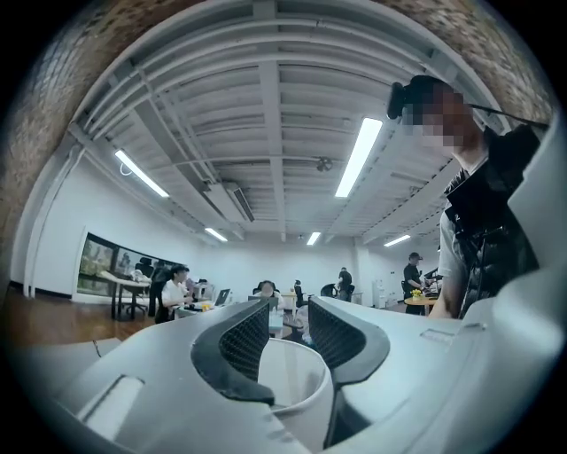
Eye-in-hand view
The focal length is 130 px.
(1) Find the depth of the spot at x=303, y=150. (Unit: m)
Solution: Approximately 1.90 m.
(2) Estimate the camera's range to the spot at x=283, y=214. (Unit: m)
Solution: Approximately 3.40 m.
(3) Kindly provide the distance between the spot at x=339, y=265 and the spot at x=236, y=293. (Unit: m)
Solution: Approximately 3.75 m.
(4) Which one is more distant from the lens: the spot at x=171, y=309 or the spot at x=298, y=170?
Solution: The spot at x=298, y=170.
(5) Tell me if the spot at x=236, y=293 is nearer to the camera than 10 m. (yes/no)
Solution: Yes.
(6) So how far is the spot at x=283, y=214 from the spot at x=303, y=150 in m?
Solution: Approximately 1.76 m.
(7) Please tell me the depth of the spot at x=278, y=237 as seen from the camera. (Unit: m)
Solution: Approximately 5.02 m.
